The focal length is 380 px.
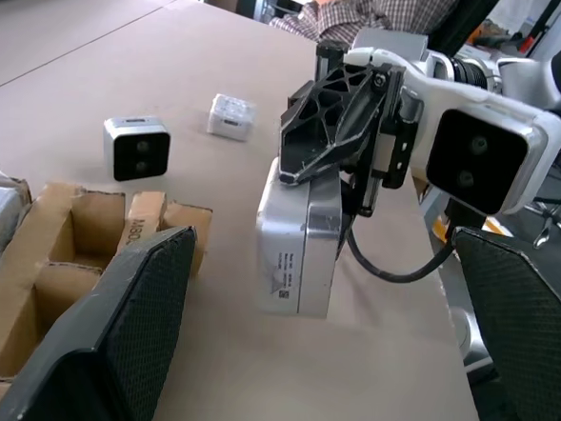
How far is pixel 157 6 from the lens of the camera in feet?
1.884

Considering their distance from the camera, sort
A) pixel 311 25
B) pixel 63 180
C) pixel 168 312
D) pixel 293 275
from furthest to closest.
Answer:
pixel 311 25 > pixel 63 180 > pixel 293 275 > pixel 168 312

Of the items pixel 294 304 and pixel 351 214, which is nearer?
pixel 294 304

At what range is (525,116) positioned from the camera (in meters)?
0.148

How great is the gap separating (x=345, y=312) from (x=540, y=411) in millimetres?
168

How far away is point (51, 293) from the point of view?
0.156 m

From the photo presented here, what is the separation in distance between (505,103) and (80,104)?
12.50 inches

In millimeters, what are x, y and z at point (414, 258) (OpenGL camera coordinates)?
(104, -38, -289)

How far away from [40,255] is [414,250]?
249 millimetres

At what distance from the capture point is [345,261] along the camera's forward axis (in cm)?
26.7

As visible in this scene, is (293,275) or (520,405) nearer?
(520,405)

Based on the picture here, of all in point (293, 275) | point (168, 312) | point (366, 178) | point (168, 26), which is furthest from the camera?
point (168, 26)

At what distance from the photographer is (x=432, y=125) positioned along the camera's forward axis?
0.565ft

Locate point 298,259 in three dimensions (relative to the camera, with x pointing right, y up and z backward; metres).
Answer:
(0.005, -0.014, -0.108)

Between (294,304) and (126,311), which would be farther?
(294,304)

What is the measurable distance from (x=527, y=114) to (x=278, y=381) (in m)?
0.164

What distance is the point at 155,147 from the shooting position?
0.264 metres

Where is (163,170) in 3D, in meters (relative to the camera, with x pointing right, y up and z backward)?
(-0.087, 0.030, -0.279)

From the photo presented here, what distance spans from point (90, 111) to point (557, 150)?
1.072ft

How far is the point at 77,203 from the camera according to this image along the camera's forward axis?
0.618 ft

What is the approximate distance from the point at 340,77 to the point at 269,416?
0.498ft

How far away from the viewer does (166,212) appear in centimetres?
19.8

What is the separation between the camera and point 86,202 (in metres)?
0.188
